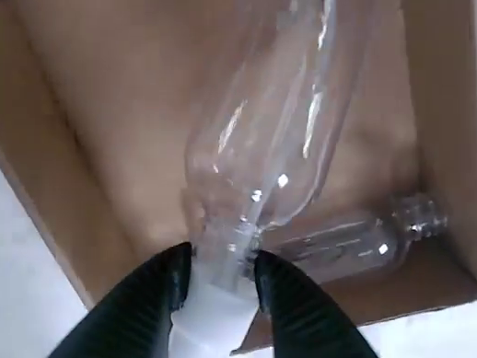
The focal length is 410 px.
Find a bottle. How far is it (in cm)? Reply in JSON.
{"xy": [360, 242], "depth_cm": 19.7}
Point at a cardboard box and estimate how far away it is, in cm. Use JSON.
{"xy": [68, 84], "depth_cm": 17.6}
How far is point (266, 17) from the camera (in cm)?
15.7
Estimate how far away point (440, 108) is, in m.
0.153
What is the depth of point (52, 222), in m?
0.158
